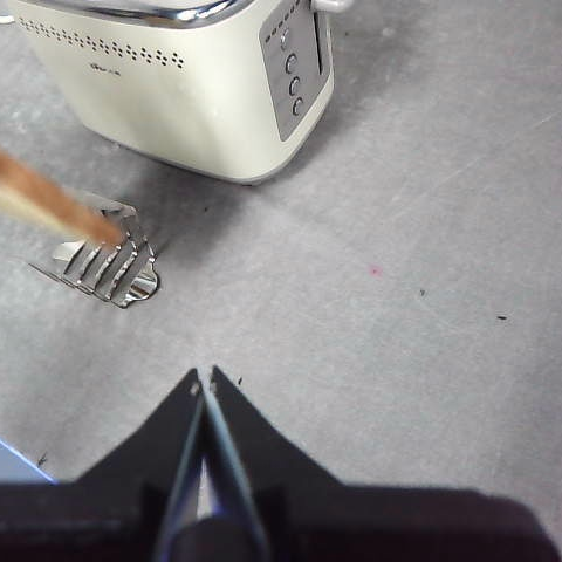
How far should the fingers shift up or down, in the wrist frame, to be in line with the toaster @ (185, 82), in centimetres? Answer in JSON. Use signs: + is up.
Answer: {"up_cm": 6.7}
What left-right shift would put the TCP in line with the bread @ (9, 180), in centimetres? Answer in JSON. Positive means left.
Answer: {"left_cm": 9.6}
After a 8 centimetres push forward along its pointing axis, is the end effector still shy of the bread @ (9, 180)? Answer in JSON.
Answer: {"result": true}
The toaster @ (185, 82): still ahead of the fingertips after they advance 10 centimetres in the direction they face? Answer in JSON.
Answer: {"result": true}
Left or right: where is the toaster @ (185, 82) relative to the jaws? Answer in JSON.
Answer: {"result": "left"}
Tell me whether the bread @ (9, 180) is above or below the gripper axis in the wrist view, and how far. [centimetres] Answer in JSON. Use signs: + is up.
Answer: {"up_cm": 2.3}
